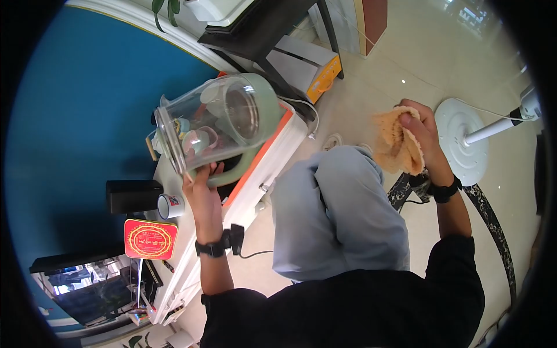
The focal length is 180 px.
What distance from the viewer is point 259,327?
80.0cm

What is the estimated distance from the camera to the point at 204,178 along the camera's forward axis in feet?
1.01

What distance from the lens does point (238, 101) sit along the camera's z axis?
1.031 feet

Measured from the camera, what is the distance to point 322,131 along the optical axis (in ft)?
2.67

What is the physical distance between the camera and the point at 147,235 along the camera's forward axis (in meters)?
0.47

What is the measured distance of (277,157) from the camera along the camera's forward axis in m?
0.65

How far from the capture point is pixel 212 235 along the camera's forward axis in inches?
11.91

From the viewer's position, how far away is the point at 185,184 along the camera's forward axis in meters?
0.31

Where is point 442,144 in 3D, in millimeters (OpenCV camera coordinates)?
(770, -145, 540)

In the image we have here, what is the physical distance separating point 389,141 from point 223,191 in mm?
475

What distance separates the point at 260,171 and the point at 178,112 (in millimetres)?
358

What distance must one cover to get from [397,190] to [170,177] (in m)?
0.93

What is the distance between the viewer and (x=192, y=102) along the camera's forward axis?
1.809 ft

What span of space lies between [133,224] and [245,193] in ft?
1.36

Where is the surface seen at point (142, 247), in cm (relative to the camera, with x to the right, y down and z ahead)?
(-47.9, 25.6, 47.1)

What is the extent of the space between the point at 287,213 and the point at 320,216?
0.07 m

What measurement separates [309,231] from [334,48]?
2.181 ft

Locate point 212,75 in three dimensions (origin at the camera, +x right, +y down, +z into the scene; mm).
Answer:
(-242, -382, 573)
